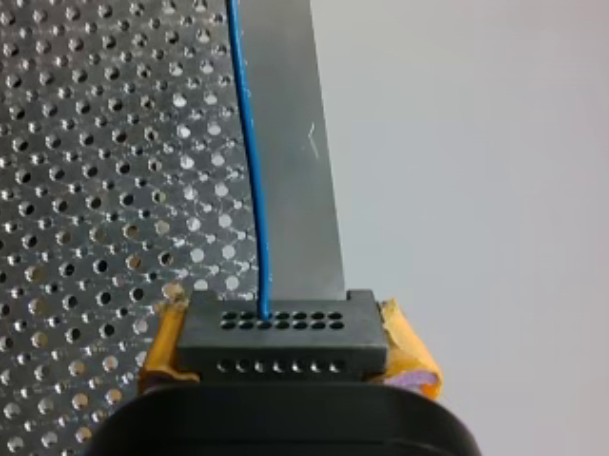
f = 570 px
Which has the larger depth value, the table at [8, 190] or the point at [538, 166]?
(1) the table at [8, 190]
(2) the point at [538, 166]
2
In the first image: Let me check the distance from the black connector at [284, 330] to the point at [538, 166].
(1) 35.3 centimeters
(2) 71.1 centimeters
1
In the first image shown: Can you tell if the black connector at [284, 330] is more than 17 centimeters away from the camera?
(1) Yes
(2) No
2
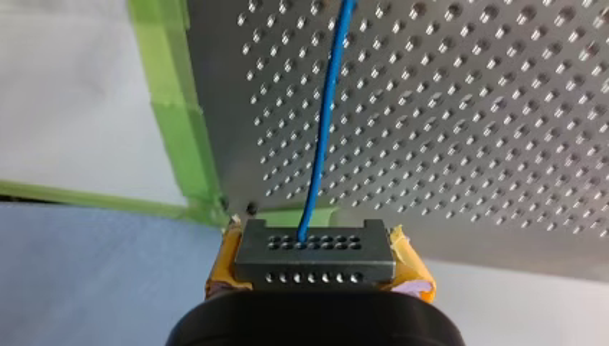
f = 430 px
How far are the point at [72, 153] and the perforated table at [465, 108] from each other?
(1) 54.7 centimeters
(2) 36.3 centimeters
2
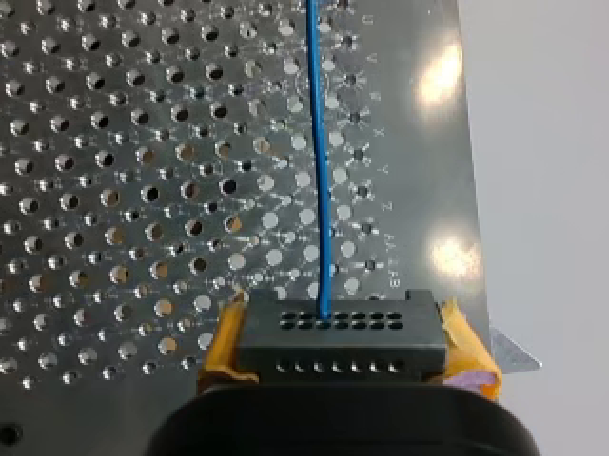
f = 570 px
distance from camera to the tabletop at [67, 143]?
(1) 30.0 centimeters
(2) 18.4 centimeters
1
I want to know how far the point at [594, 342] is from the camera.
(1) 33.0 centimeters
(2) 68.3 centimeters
1
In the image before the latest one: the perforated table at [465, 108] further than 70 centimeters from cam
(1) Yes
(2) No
2
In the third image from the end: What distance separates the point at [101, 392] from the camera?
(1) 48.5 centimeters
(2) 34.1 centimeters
2
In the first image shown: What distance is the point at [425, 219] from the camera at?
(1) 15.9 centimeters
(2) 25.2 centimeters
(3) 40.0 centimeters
3
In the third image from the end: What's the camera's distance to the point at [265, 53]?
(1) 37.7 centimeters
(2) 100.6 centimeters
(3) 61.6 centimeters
1
